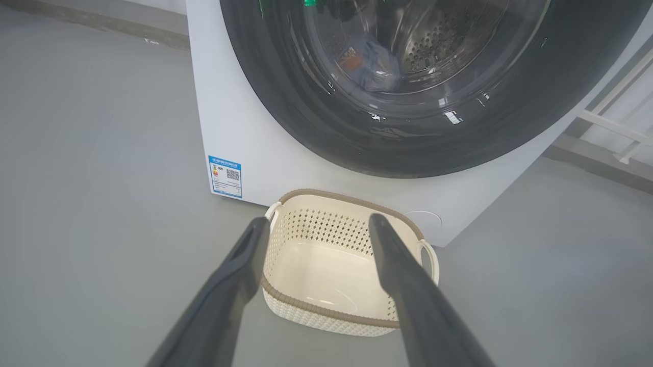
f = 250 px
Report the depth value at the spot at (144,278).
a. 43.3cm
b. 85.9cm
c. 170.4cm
a
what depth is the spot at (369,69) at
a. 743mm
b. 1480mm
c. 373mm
c
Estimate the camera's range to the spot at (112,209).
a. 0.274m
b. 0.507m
b
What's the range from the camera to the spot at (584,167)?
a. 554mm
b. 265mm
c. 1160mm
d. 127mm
c
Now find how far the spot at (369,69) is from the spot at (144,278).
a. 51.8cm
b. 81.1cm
a
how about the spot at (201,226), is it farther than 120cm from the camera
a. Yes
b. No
b
